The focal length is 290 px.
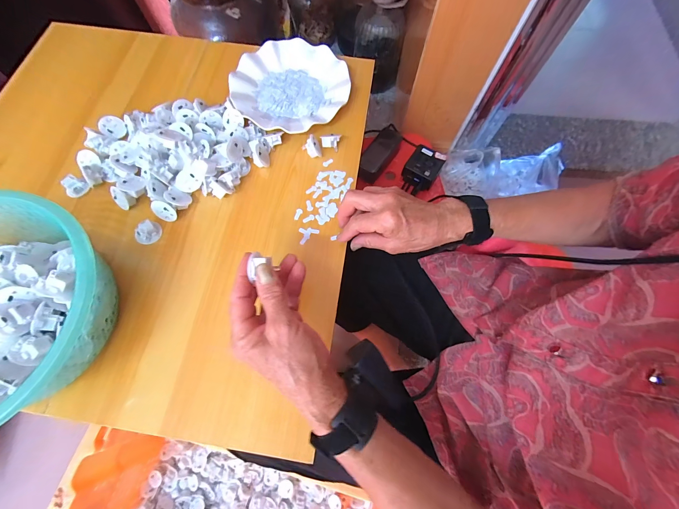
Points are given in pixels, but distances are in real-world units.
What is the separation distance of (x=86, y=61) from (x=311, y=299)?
0.598m

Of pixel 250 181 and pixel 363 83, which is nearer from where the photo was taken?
pixel 250 181

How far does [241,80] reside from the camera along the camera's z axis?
0.459m

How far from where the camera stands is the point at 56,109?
19.56 inches

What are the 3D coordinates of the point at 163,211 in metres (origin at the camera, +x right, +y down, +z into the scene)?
(-0.231, -0.056, 0.375)

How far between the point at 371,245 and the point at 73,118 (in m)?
0.584

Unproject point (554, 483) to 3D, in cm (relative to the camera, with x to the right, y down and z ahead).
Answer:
(16.3, 17.4, 21.7)

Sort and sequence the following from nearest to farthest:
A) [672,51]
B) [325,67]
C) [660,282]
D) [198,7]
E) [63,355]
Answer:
[660,282]
[63,355]
[325,67]
[198,7]
[672,51]

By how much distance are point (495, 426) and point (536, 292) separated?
6.84 inches

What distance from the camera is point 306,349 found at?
0.242 meters

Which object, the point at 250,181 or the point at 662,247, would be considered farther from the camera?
the point at 250,181

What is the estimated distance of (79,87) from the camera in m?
0.511

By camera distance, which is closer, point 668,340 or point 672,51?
point 668,340

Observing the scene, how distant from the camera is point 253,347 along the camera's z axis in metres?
0.243

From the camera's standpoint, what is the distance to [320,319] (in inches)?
14.69

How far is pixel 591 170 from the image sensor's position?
3.186ft

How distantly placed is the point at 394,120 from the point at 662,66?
1.177 m

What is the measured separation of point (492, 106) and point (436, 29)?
12.63 inches

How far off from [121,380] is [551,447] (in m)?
0.434

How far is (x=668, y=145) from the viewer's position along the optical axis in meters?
0.996

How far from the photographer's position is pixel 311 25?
1.079 m

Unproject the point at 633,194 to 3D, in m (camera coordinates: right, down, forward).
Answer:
(0.309, -0.063, 0.300)

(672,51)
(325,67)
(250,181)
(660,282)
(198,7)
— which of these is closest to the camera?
(660,282)
